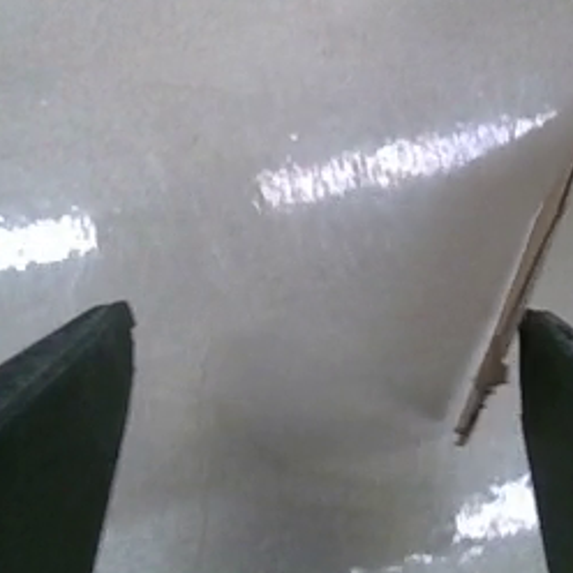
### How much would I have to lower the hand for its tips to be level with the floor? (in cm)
5.5

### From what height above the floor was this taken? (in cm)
20.5

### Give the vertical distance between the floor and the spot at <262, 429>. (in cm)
0.0

